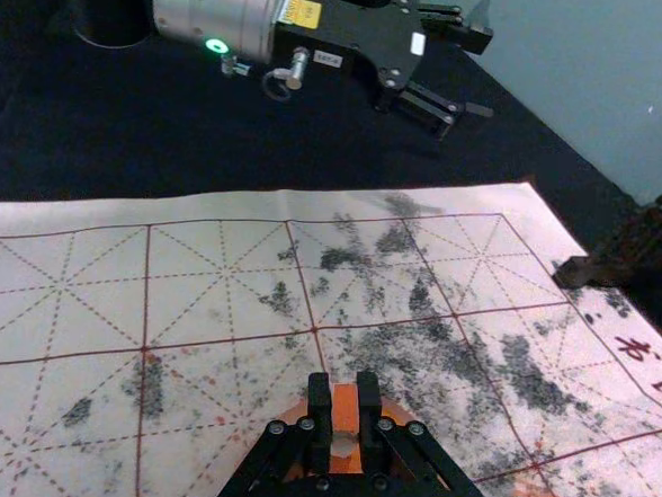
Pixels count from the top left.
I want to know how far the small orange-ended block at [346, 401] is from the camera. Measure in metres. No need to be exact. 0.15 m
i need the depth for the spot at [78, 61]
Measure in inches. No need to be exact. 18 in
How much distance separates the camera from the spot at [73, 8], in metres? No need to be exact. 0.28 m
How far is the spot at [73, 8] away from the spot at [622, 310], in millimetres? 432 mm
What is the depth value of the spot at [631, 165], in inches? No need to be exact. 18 in
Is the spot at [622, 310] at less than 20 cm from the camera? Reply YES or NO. NO
